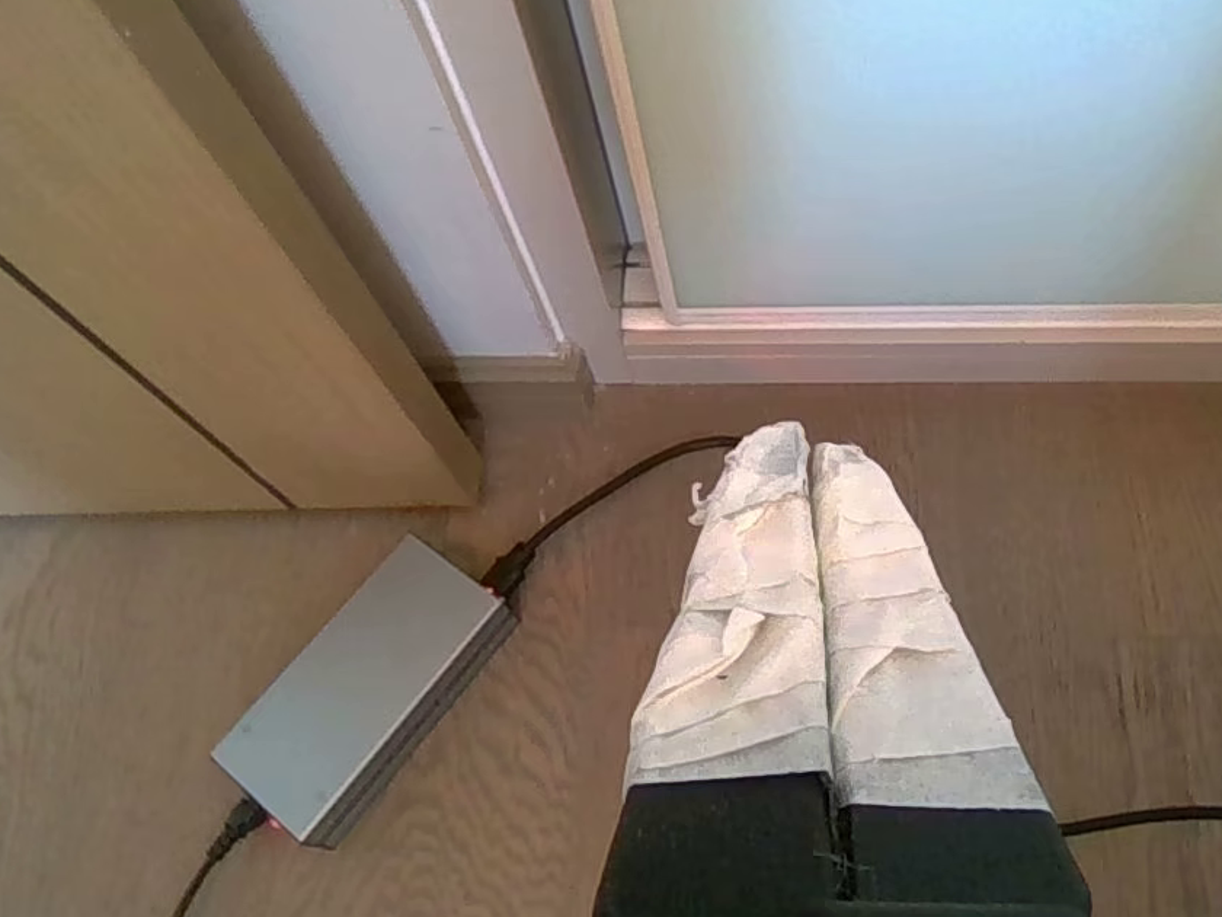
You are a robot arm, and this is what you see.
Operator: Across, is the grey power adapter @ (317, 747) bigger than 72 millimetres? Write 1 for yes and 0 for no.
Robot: 1
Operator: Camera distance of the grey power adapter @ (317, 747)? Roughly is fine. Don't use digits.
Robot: six hundred forty-six millimetres
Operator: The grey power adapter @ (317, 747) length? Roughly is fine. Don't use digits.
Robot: two hundred five millimetres
